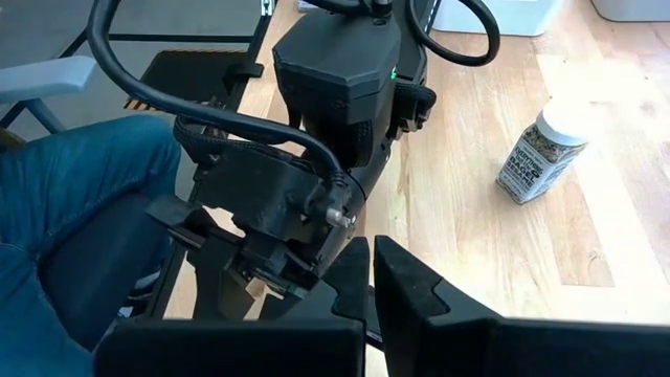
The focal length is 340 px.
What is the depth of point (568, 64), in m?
0.479
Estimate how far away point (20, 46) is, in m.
2.111
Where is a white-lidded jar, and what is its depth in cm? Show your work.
Pixel: (552, 141)
Edges: (510, 192), (584, 103)
Span in pixels = sqrt((584 - 510)^2 + (192 - 103)^2) = 116 px
Actual span ≈ 10.7 cm
Depth = focal length * actual span / span in pixels = 340 * 10.7 / 116 = 31.4 cm
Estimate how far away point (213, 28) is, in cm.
208.5
